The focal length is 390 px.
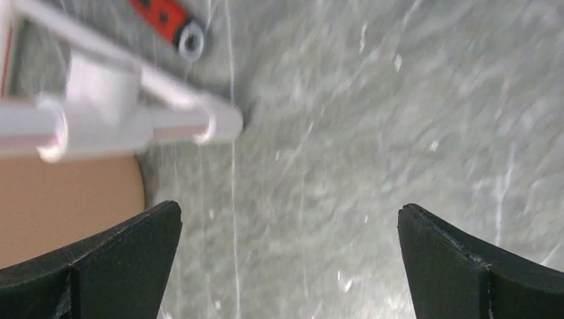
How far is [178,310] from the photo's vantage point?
43.1 cm

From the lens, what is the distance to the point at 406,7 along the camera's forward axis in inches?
11.09

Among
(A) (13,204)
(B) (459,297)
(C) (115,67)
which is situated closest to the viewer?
(B) (459,297)

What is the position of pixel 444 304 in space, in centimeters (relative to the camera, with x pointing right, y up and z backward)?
(4.2, -3.8, -9.9)

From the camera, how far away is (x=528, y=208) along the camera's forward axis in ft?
0.828

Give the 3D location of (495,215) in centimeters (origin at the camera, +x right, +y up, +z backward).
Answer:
(14.9, -3.9, -26.3)

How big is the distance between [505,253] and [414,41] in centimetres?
22.4

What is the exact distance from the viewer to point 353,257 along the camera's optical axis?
32.0 cm

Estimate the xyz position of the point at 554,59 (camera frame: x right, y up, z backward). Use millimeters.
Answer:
(175, 64, -238)

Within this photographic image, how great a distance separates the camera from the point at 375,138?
302 millimetres

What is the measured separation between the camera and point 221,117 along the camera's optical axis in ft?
1.069

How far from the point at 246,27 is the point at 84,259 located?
299 mm

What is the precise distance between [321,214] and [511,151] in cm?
15.4

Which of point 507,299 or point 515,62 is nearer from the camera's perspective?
point 507,299

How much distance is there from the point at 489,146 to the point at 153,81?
0.300 meters

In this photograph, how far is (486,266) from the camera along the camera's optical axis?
8.1 cm

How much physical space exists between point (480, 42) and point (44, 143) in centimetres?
27.3

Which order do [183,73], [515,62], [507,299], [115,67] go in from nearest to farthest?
[507,299], [115,67], [515,62], [183,73]

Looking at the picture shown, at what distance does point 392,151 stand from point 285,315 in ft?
0.601

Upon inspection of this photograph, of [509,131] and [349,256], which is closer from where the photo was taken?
[509,131]

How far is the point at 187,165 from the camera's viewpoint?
1.327 ft

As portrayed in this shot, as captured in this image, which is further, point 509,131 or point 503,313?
point 509,131

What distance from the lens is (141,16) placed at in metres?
0.418
